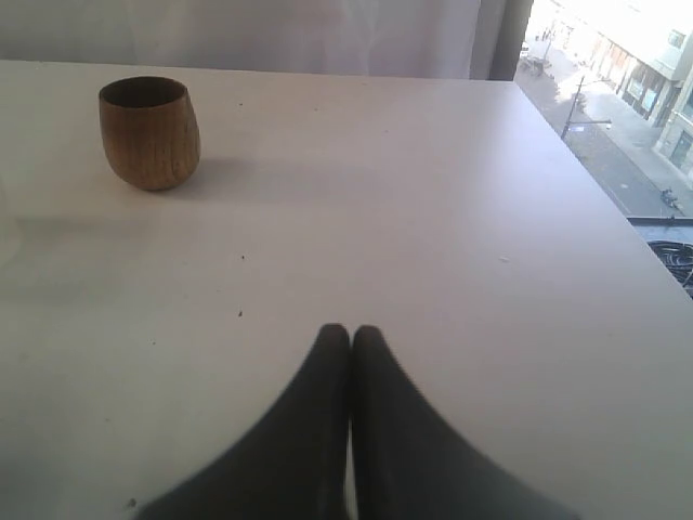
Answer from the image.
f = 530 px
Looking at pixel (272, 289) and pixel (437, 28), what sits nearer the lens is pixel (272, 289).
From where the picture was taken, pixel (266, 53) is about 28.9 in away.
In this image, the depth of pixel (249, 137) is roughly 22.0 in.
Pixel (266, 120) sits 23.4 in from the camera.
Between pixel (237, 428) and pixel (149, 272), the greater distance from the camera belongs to pixel (149, 272).
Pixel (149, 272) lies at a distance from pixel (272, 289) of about 3.5 in.
